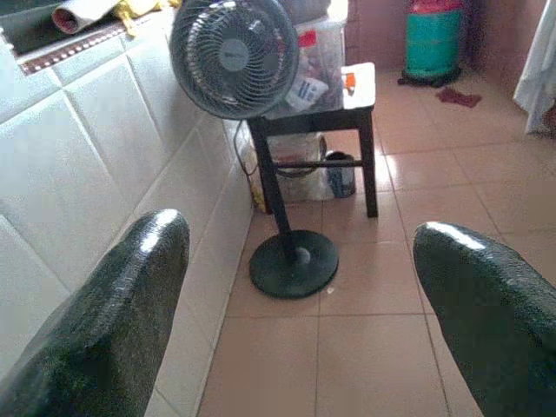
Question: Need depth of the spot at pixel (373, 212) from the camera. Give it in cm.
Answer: About 123.1 cm.

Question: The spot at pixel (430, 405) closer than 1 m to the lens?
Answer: Yes.

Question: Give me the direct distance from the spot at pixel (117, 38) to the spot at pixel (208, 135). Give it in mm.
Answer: About 382 mm.

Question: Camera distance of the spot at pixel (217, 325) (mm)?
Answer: About 972 mm.

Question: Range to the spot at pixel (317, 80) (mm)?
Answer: About 972 mm.

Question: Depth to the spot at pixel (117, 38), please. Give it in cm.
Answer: About 65.2 cm.

